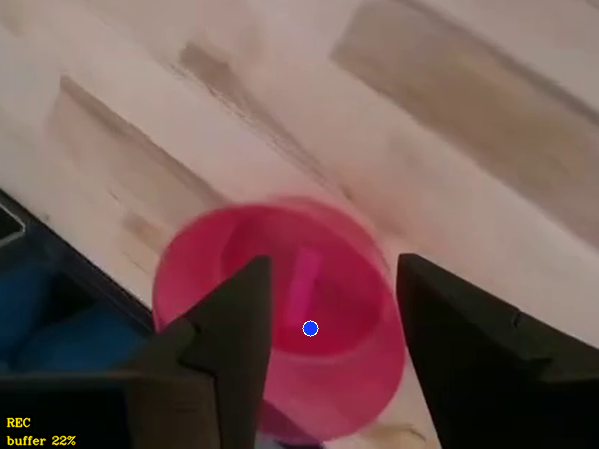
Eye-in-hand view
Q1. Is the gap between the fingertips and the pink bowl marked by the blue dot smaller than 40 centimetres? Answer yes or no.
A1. Yes

